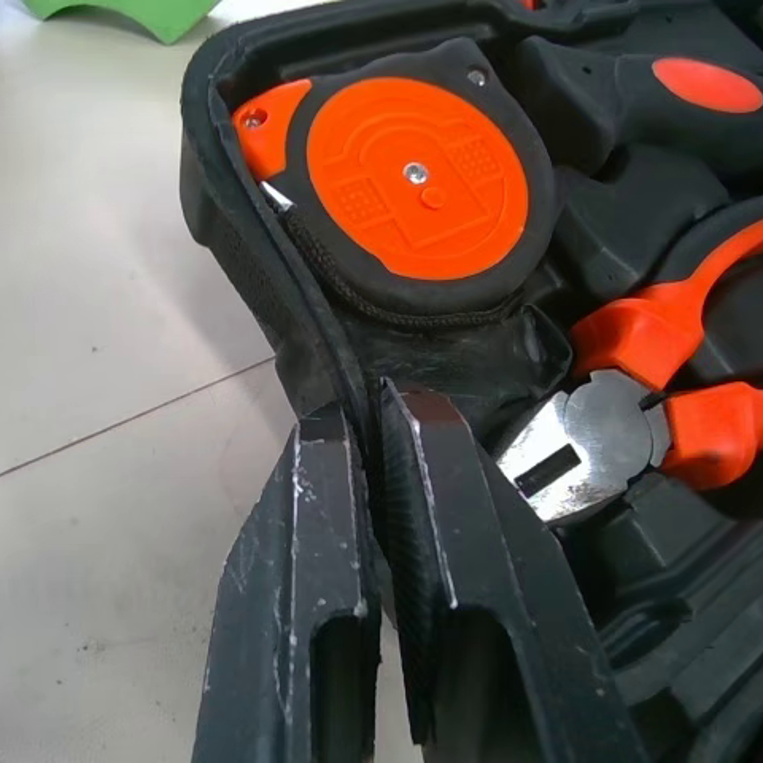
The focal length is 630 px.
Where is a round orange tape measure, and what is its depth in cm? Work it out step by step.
Pixel: (410, 162)
Endpoints: (341, 75), (496, 301)
Size in the image = sqrt((496 - 341)**2 + (301 - 75)**2) = 274 px
Physical size ~ 5.5 cm
Depth = focal length * physical size / size in the image = 630 * 5.5 / 274 = 12.6 cm
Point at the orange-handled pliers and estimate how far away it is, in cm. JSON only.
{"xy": [593, 437], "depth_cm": 11.8}
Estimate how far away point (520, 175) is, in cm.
12.7
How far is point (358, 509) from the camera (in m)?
0.068
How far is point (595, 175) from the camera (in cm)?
14.7
